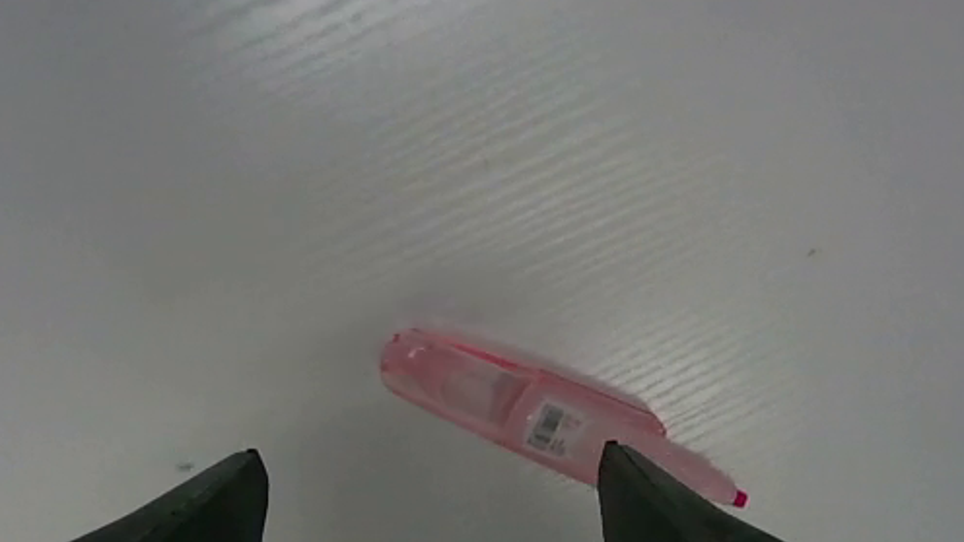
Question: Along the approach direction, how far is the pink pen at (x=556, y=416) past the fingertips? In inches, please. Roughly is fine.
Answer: 2 inches more.

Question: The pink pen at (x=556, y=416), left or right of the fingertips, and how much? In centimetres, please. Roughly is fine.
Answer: Something like 3 centimetres to the right.

